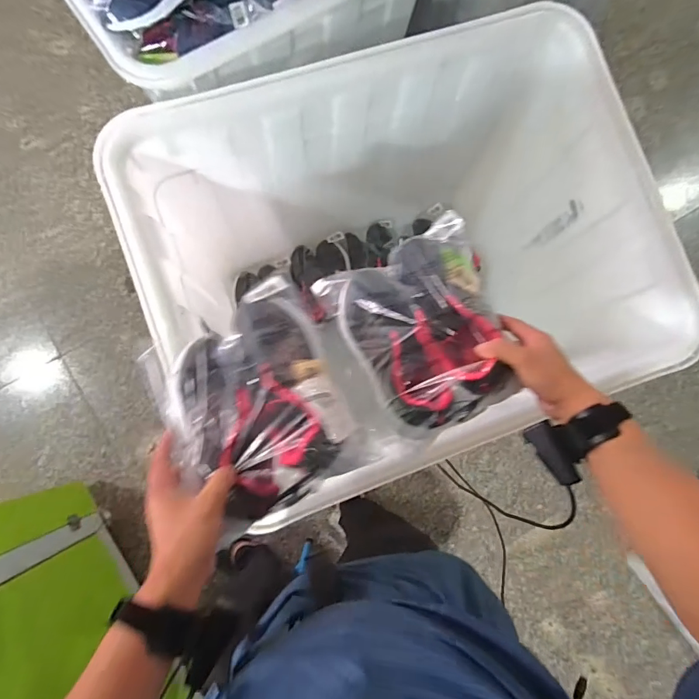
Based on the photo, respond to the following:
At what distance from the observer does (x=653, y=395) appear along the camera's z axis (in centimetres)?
145.0

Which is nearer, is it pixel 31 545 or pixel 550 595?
pixel 31 545

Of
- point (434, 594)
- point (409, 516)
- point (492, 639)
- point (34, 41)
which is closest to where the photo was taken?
point (492, 639)

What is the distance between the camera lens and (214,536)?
424 millimetres

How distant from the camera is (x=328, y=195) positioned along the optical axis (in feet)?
3.860

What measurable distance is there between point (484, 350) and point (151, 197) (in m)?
0.739

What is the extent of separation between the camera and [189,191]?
0.945 meters

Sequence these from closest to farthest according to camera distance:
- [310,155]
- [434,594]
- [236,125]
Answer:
[434,594], [236,125], [310,155]

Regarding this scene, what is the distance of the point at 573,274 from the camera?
101.4cm

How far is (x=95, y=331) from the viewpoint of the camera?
1354mm

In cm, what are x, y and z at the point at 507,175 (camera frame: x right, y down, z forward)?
(41.4, -45.2, 113.3)

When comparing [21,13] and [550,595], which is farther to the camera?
[21,13]

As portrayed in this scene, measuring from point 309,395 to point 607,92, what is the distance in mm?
804

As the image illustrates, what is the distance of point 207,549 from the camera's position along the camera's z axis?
41.8 centimetres

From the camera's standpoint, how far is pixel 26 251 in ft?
4.544

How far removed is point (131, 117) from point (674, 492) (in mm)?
918

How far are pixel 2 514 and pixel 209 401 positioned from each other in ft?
2.649

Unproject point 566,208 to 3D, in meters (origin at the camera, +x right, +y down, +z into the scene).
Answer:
(0.493, -0.318, 0.979)

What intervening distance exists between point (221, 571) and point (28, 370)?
2.754 ft

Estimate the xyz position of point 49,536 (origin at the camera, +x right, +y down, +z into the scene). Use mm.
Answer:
(-725, 454, 1048)

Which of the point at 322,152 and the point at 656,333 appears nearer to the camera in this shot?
the point at 656,333

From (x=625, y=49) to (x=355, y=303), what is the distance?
5.874 ft

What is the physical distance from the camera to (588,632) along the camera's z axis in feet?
4.440
